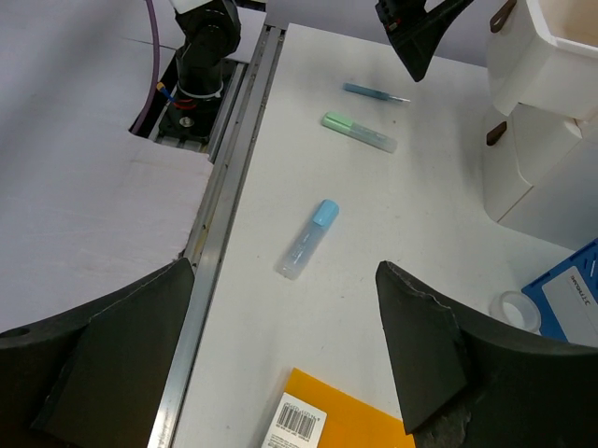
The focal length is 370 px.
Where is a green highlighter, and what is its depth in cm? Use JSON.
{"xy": [333, 120], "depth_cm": 55.2}
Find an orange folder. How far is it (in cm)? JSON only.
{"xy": [356, 425], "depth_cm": 32.1}
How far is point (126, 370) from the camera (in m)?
0.094
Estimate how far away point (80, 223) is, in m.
0.396
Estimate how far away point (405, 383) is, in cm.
11.3
